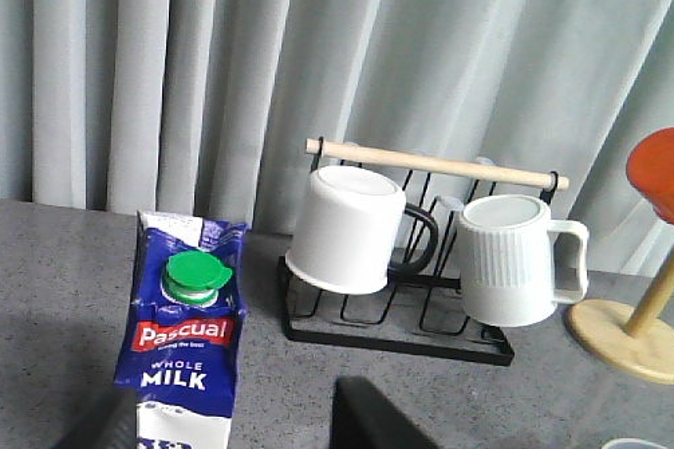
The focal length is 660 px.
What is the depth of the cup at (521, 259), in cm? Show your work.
True span ≈ 11.7 cm
Opposite edges: (521, 196), (521, 325)
Apparent span = 325 - 196 = 129 px
Distance = focal length × true span / apparent span = 660 × 11.7 / 129 = 59.9 cm
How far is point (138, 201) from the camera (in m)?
0.771
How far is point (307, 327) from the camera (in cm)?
64.8
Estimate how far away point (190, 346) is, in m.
0.364
